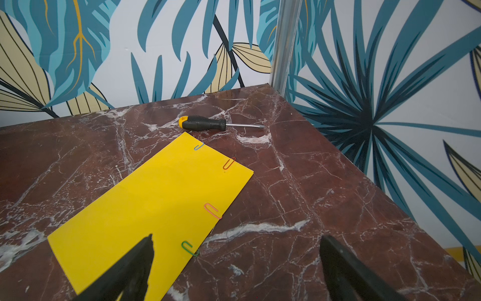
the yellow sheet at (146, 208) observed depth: 218 mm
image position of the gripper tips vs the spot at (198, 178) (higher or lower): Lower
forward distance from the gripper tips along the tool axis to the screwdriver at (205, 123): 237 mm
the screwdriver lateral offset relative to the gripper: Left by 59 mm
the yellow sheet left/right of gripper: Left
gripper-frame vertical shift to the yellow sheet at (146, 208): Down by 75 mm
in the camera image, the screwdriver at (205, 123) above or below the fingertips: Above
